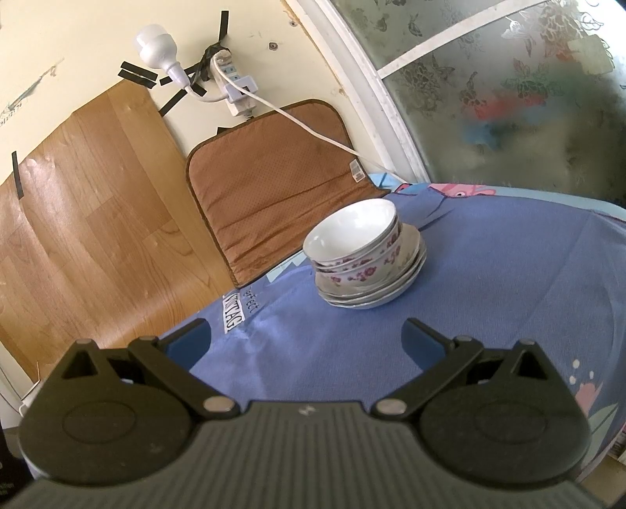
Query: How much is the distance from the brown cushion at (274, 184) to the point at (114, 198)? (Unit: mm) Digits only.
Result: 359
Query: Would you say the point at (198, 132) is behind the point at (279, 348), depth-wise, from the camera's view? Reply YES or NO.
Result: YES
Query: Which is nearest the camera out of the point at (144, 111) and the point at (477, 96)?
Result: point at (477, 96)
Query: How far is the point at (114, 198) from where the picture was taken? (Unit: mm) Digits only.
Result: 527
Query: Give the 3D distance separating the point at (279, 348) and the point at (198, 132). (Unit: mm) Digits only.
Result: 498
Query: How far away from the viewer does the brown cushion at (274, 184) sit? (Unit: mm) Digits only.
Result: 614
